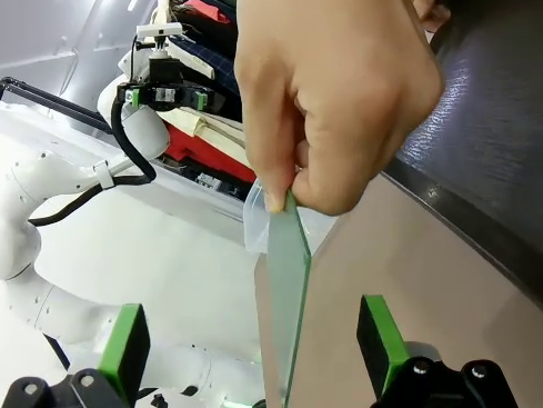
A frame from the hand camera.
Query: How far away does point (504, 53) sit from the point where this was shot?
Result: 0.27 m
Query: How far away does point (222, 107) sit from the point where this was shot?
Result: 1.79 m
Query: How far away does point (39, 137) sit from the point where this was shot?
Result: 1.75 m
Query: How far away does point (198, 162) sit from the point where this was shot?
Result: 2.15 m
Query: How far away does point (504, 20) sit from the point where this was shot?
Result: 0.27 m
